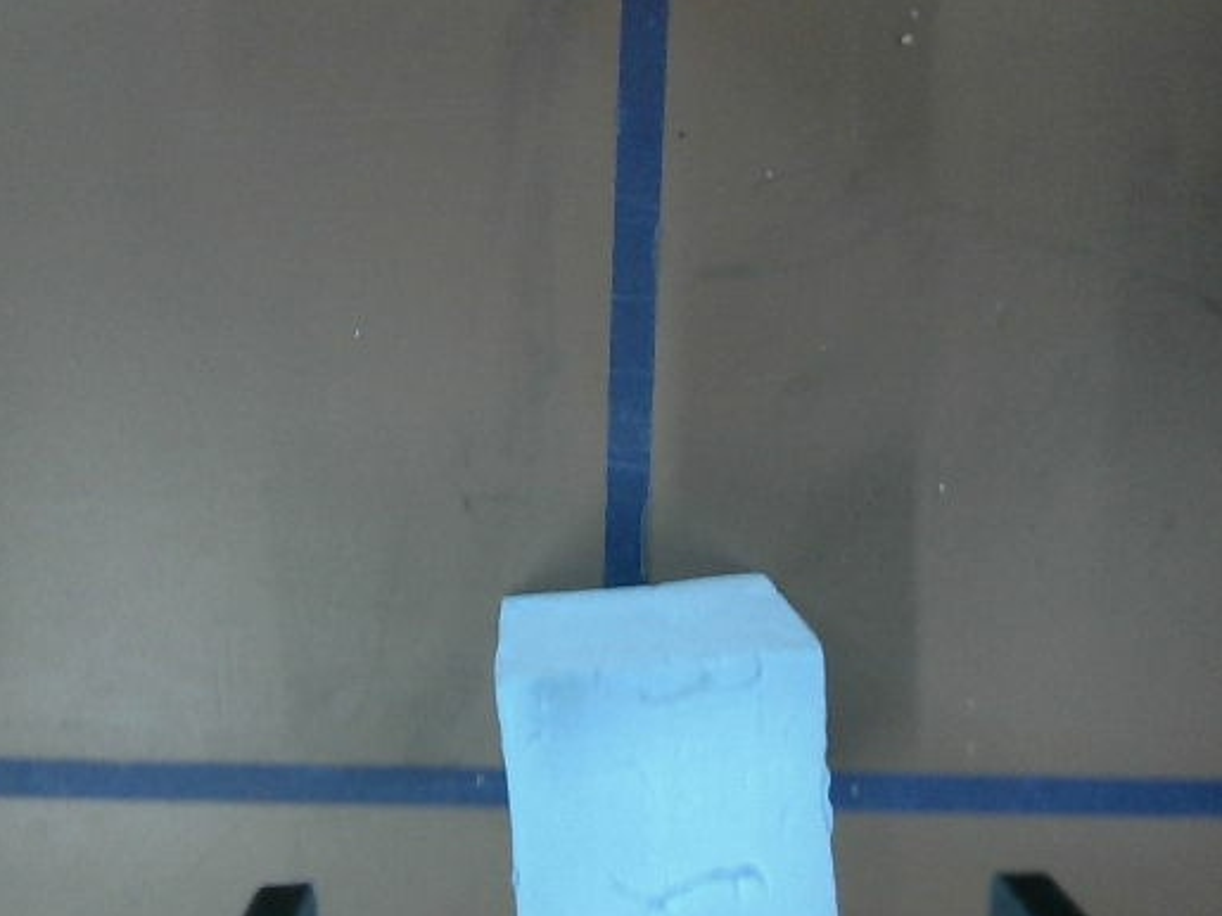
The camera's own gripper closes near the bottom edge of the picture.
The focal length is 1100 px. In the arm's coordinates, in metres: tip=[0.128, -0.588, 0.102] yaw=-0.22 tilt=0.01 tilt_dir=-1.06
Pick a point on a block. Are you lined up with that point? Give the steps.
Block: pixel (665, 781)
Going straight down, the gripper lands at: (629, 804)
Error right in the image ≈ 0.007 m
Error up in the image ≈ 0.005 m
Image right, in the arm's axes = (cos(yaw), sin(yaw)) = (cos(-0.22), sin(-0.22)) = (0.976, -0.218)
Image up, in the arm's axes = (-sin(yaw), cos(yaw)) = (0.218, 0.976)
Move = error right × image right + error up × image up = 0.007 × (0.976, -0.218) + 0.005 × (0.218, 0.976) = (0.008, 0.003) m
New position = tip + move = (0.128, -0.588) + (0.008, 0.003) = (0.136, -0.585) m
Distance to move = √(0.008² + 0.003²) = 0.009 m
Lined up (within 0.02 m)? 0.009 < 0.02, so yes
